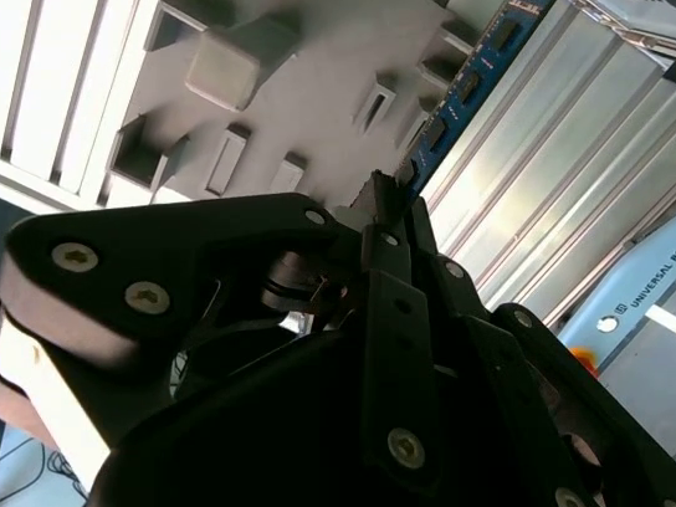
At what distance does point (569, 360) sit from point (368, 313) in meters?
0.06

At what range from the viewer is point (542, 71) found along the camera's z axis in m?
0.34

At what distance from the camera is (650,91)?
33.9 centimetres

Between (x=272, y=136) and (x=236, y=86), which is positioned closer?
(x=236, y=86)

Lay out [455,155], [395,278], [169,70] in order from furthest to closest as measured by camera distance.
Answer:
1. [455,155]
2. [169,70]
3. [395,278]

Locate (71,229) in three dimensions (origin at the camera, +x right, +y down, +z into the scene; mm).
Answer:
(-44, -4, 82)

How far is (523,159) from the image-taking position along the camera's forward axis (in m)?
0.37

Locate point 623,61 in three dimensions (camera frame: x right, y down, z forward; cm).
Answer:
(19.9, -13.4, 33.0)

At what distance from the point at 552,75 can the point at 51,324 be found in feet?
1.17

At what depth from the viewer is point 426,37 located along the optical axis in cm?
32.8

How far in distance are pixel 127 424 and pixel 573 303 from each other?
0.44 m

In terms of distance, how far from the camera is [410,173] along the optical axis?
15.8 cm

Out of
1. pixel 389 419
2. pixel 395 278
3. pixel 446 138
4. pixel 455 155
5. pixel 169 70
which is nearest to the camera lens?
pixel 389 419

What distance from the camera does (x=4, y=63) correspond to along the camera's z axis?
363mm

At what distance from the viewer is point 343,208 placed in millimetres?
142

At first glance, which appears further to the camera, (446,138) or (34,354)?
(446,138)

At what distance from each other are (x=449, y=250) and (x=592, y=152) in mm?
135

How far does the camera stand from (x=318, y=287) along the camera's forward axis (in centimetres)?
11.5

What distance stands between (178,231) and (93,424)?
0.04m

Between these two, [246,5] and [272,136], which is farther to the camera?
[272,136]

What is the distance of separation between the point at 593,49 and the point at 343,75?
0.569 feet

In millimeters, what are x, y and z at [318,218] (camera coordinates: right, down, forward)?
(-5, -9, 120)

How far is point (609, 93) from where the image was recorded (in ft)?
1.12
